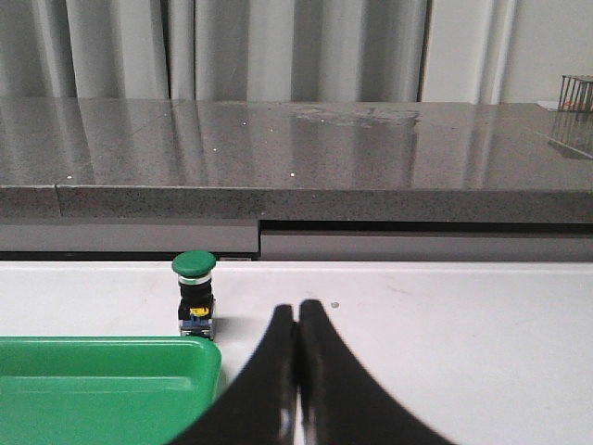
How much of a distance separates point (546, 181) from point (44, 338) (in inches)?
22.00

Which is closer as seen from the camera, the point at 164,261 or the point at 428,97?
the point at 164,261

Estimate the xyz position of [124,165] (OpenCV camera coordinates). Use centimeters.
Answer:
(-21.9, -6.0, 59.4)

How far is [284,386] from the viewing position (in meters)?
0.076

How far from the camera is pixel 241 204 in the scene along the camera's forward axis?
527 millimetres

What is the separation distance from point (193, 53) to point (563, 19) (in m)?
0.844

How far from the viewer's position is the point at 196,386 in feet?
1.211

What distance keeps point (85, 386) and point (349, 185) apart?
1.088 feet

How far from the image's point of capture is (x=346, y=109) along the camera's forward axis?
1.007 m

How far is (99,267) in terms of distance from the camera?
546mm

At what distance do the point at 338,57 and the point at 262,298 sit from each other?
0.759 m

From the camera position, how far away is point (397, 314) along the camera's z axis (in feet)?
1.529

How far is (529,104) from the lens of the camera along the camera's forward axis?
1097 millimetres

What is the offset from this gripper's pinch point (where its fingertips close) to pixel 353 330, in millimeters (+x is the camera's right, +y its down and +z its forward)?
(55, 83, 325)

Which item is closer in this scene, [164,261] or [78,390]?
[78,390]

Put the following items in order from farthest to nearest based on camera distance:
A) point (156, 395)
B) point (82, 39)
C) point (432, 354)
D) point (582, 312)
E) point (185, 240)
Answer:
point (82, 39)
point (185, 240)
point (582, 312)
point (432, 354)
point (156, 395)

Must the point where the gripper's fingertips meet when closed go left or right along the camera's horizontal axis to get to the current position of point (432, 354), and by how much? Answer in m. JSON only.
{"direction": "right", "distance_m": 0.121}

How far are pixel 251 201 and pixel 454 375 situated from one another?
0.900 ft

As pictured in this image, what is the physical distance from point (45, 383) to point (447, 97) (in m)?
1.013

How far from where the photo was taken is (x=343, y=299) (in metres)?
0.487

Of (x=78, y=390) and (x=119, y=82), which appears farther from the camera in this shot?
(x=119, y=82)

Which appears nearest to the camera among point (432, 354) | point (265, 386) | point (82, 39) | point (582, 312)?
point (265, 386)

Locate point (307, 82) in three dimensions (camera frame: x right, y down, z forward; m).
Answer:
(0.033, -0.312, 1.107)

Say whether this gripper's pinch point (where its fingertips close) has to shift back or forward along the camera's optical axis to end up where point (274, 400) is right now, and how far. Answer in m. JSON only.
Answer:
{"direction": "back", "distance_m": 0.045}

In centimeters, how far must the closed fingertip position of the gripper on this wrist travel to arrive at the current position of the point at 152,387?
30.0

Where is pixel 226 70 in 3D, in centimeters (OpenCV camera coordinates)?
(-15.8, -33.3, 108.4)

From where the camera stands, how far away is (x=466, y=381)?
1.254 feet
